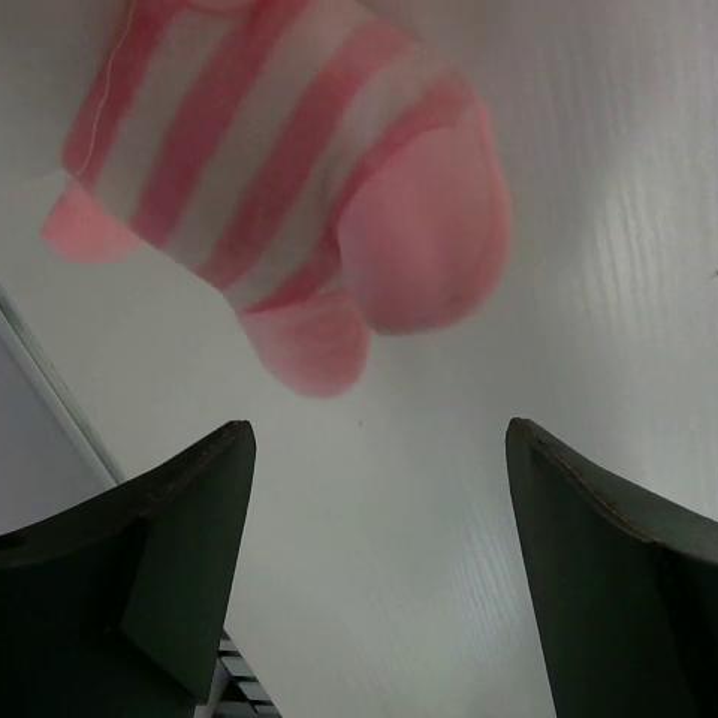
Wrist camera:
**How much more forward travel do the fingers need to be level with the pink striped plush seen at <323, 163> (cm)?**
2.3 cm

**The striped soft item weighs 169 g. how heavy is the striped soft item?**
It weighs 169 g.

**On which side, left or right, of the fingers is the pink striped plush seen at <323, 163>?**
Left

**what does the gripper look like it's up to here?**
Probably reaching for a soft toy

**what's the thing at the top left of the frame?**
A striped plush toy, by the look of it

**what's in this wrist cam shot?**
A soft pink-and-white striped item with rounded pink ends lies on a pale surface, with two dark gripper fingers open below it.

